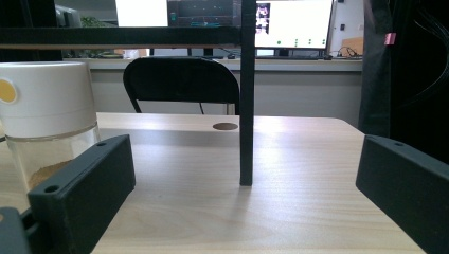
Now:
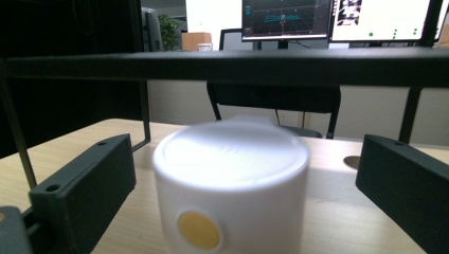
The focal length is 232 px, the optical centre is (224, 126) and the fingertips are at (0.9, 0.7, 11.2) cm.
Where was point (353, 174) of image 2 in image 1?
[218, 132]
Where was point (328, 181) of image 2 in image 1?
[199, 136]
